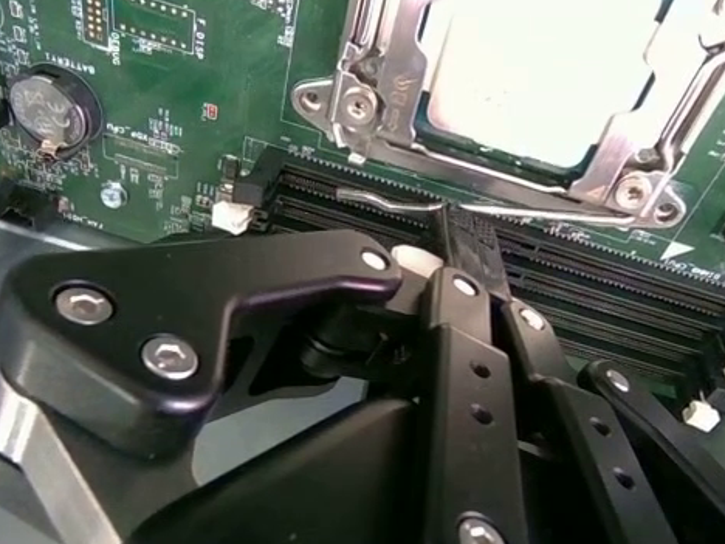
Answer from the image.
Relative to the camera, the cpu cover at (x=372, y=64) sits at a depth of 0.142 metres.
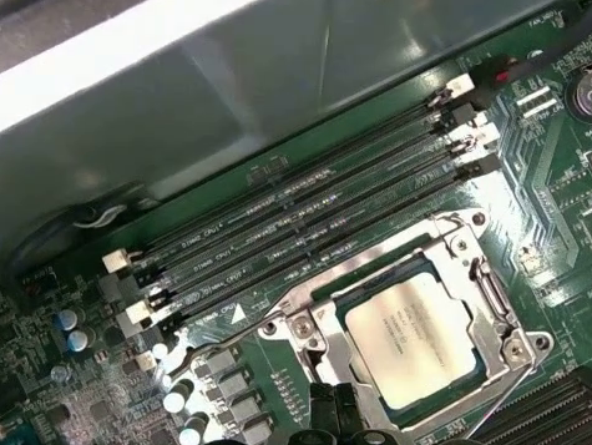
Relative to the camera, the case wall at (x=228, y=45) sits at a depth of 0.091 metres.
